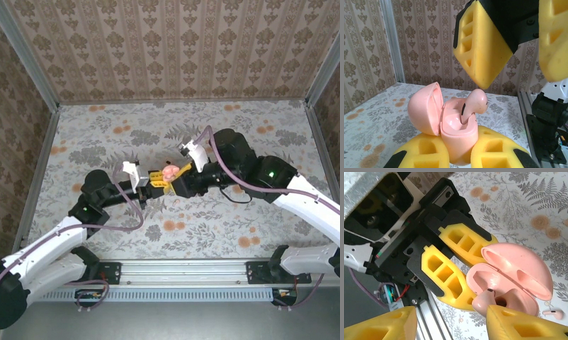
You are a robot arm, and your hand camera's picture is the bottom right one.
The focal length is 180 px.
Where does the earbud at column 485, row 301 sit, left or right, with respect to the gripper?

right

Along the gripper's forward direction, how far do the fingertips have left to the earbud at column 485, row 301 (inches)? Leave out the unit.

0.3

